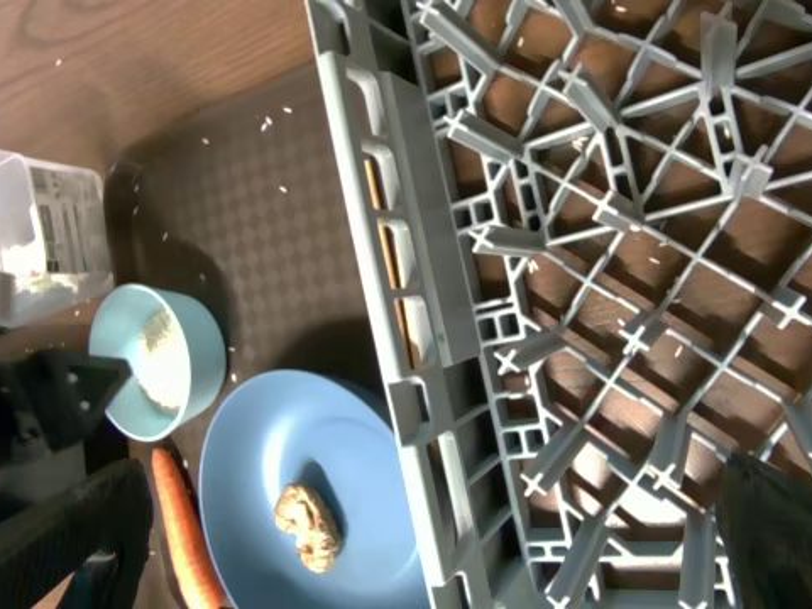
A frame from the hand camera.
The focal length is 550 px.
pointing at the carrot at (193, 567): required horizontal and vertical move
A rough figure will do. Use a full sentence. In the wrist camera view, aligning the jaws with the carrot at (193, 567) takes a move of 0.20 m to the left and 0.31 m down.
how far do the fingers have to go forward to get to the large blue plate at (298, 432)
A rough figure will do. Use a full sentence. The axial distance from the jaws to the large blue plate is 0.25 m.
how much distance between gripper fingers and the light blue cup at (132, 303)
A rough figure will do. Use a full sentence. The gap from the gripper tips to the light blue cup at (132, 303) is around 0.42 m.
What is the remaining forward travel for the fingers to reach the carrot at (193, 567)? A rough figure will do. Use a full sentence. The remaining forward travel before the fingers are even with the carrot at (193, 567) is 0.24 m.
left or right to line up w/ the large blue plate? Use a full sentence. The large blue plate is positioned to the gripper's left.
